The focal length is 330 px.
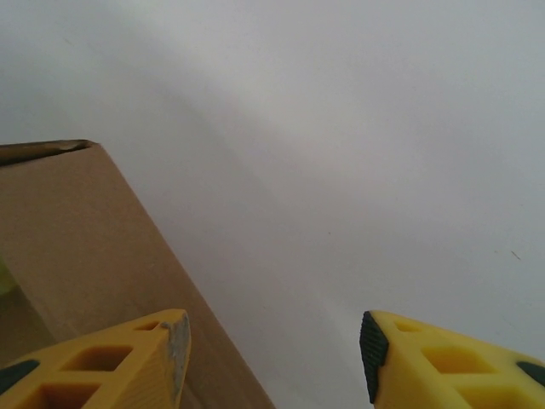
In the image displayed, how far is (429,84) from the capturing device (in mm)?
227

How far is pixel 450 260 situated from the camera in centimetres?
21.0

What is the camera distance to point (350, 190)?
0.669ft

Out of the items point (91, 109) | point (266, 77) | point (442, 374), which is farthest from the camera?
point (266, 77)

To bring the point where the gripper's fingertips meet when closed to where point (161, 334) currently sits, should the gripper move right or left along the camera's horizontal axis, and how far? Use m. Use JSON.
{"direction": "left", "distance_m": 0.027}

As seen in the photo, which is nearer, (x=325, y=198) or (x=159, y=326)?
(x=159, y=326)

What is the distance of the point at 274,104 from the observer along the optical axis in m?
0.202

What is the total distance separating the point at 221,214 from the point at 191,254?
0.090 feet

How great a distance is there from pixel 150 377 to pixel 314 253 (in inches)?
5.33

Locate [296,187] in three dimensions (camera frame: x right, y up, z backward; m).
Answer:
(0.013, 0.010, -0.198)

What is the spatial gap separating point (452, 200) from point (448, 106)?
2.60 inches

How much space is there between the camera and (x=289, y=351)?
0.601 ft

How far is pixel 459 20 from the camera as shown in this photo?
0.240 metres

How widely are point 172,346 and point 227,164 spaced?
125 millimetres

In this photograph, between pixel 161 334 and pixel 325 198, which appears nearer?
pixel 161 334

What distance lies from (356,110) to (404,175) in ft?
0.169

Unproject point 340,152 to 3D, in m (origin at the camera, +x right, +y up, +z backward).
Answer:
(0.041, 0.032, -0.206)

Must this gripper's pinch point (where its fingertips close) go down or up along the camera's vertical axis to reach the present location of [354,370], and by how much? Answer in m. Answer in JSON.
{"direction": "down", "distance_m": 0.059}

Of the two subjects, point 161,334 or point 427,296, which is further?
point 427,296

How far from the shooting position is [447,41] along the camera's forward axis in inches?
9.25

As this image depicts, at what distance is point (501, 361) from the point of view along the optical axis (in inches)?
2.52

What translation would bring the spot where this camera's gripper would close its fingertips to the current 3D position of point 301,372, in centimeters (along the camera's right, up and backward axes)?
(1.4, -5.8, -8.9)

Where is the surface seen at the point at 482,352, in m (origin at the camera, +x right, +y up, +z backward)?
(0.043, -0.030, -0.068)

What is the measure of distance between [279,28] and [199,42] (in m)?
0.052

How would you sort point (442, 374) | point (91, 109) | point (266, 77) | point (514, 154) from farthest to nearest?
point (514, 154)
point (266, 77)
point (91, 109)
point (442, 374)

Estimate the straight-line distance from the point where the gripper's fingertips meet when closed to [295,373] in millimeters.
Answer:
106

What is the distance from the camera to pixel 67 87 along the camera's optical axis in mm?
180
